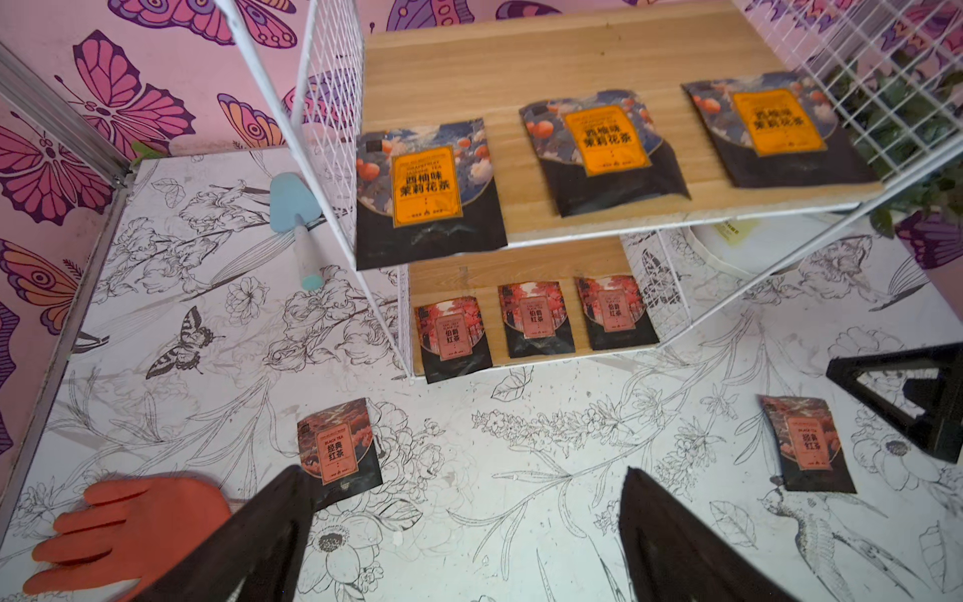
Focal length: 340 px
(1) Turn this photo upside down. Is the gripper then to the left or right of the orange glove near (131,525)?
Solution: left
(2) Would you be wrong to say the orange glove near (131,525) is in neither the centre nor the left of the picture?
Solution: yes
